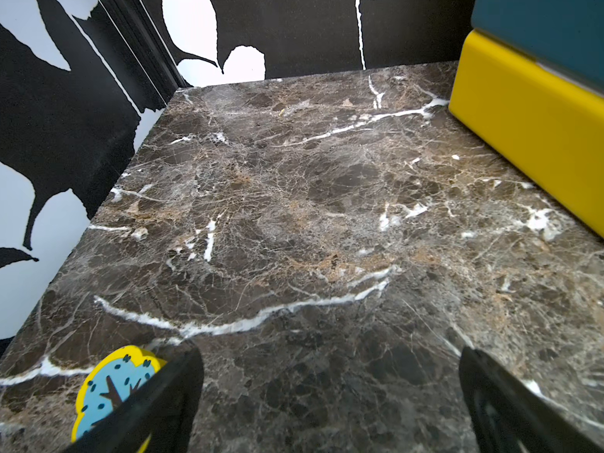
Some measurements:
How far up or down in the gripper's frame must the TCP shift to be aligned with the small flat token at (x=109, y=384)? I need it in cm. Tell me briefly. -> Move the gripper 6.5 cm down.
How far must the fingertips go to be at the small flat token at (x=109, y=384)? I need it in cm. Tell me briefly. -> Approximately 15.1 cm.
